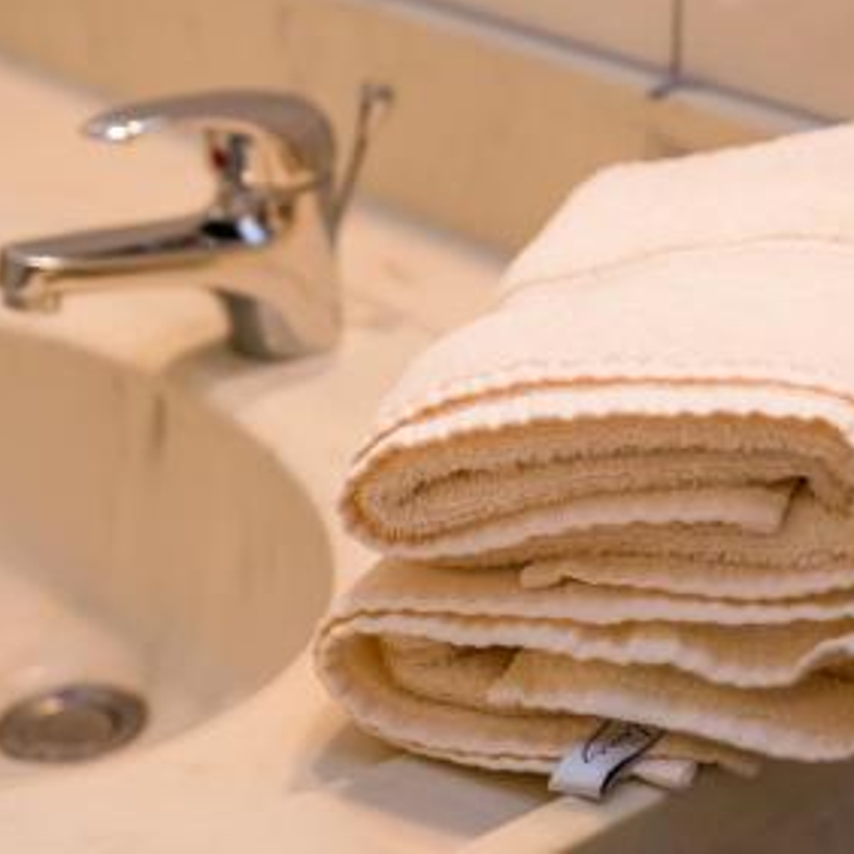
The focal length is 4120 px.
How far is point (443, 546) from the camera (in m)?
1.35
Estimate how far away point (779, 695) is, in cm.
131.7
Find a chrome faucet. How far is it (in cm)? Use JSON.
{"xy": [231, 231], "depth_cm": 164.6}
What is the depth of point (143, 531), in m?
1.73
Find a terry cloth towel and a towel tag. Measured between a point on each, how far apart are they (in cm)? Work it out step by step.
Terry cloth towel: at (698, 646), depth ≈ 132.0 cm
Towel tag: at (601, 758), depth ≈ 133.4 cm
Gap across the image ≈ 4.8 cm
Depth gap = 133.4 - 132.0 = 1.4 cm
Total distance = √(gap across the image² + depth gap²) = √(4.8² + 1.4²) = 5.0 cm
